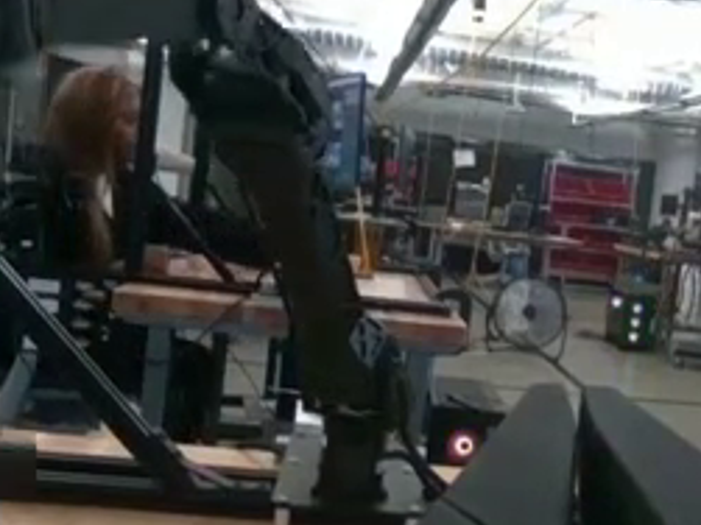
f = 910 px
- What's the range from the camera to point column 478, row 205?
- 18.8 feet
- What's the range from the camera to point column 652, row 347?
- 19.0 feet
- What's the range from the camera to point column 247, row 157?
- 2.0 feet
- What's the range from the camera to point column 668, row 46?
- 18.3 feet
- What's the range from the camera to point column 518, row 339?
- 18.6 feet
